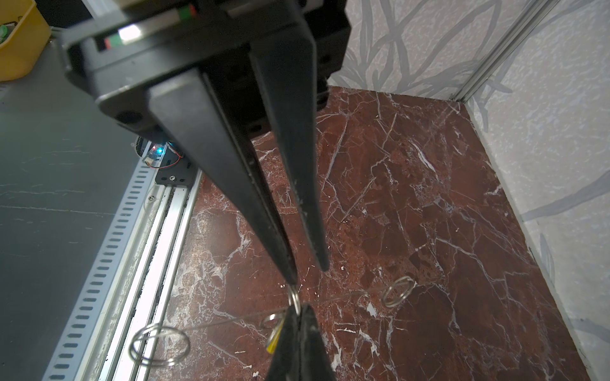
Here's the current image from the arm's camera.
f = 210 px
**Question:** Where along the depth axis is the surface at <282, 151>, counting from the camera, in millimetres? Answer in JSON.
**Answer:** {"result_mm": 74}

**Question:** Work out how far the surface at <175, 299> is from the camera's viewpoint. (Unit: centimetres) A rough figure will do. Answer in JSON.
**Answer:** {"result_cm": 35}

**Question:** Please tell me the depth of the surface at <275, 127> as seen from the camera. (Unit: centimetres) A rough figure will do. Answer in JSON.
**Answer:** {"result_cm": 7}

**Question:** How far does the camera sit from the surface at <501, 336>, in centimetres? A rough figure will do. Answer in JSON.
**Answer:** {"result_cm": 37}

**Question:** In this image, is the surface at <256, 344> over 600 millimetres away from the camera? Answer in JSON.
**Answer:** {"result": false}

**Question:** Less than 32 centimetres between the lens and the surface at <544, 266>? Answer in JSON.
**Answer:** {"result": false}

